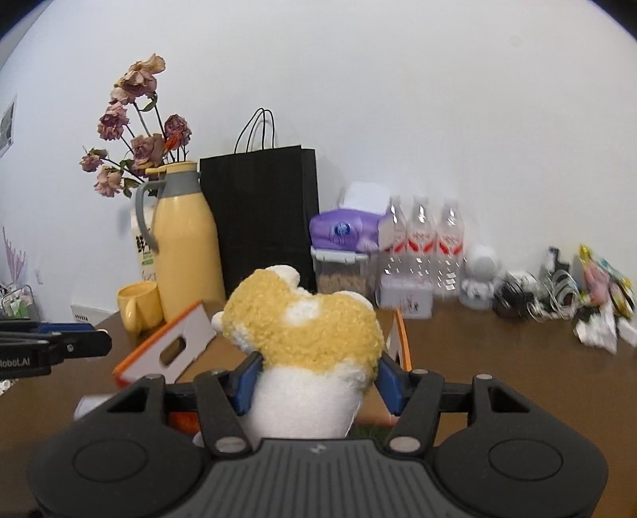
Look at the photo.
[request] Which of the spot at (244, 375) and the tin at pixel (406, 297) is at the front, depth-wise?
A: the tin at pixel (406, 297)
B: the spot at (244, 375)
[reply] B: the spot at (244, 375)
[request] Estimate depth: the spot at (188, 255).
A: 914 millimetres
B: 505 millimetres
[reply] B: 505 millimetres
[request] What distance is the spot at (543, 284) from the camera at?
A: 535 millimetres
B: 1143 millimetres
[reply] A: 535 millimetres
